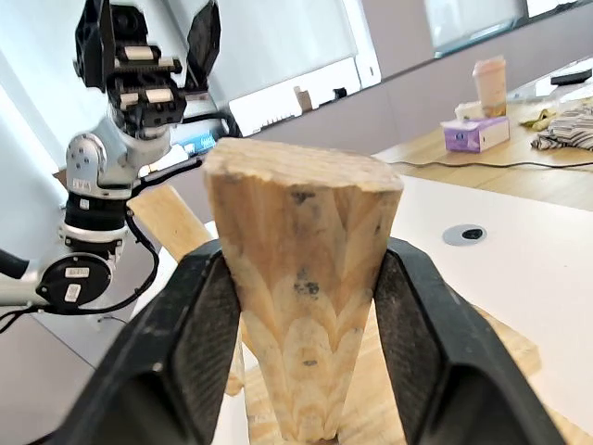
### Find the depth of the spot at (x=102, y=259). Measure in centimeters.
It's about 33.9 cm away.

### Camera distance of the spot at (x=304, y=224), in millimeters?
Looks like 64 mm.

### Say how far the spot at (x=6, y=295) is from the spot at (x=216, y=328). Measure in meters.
Roughly 0.406 m in a straight line.

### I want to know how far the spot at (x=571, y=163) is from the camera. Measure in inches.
Around 19.8 in.

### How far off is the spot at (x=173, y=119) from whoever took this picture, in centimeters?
It's 25.8 cm away.

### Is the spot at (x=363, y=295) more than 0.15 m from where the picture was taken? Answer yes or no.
no

